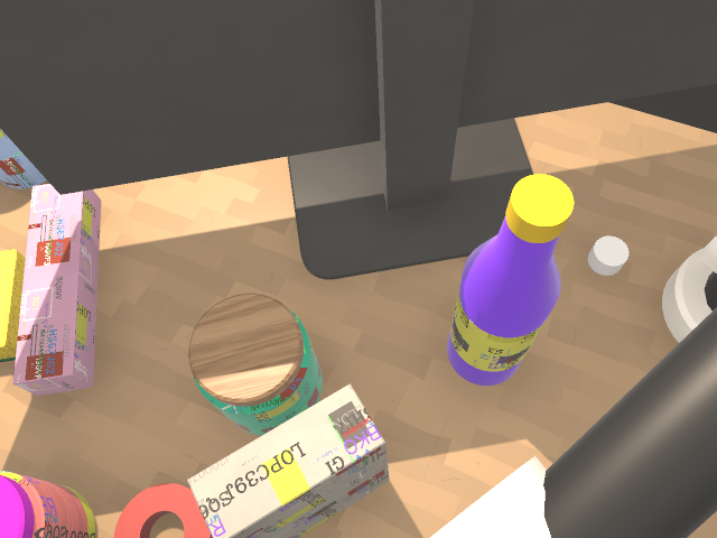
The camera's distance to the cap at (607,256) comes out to 52.3cm.
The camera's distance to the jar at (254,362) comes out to 41.1cm.
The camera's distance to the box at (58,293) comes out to 51.6cm.
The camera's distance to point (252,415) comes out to 42.1cm.
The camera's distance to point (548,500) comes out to 27.5cm.
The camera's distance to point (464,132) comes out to 59.6cm.
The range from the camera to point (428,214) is 56.0cm.
